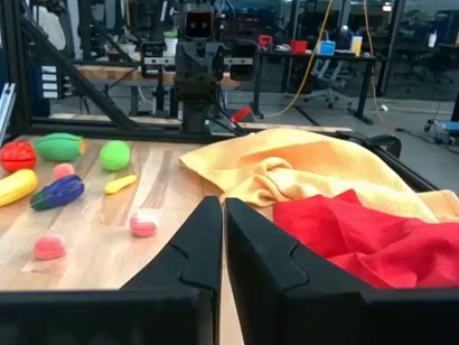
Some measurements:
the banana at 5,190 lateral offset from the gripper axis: 25.6 centimetres left.
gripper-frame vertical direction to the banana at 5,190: Down.
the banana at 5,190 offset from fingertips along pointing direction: 31.9 centimetres.
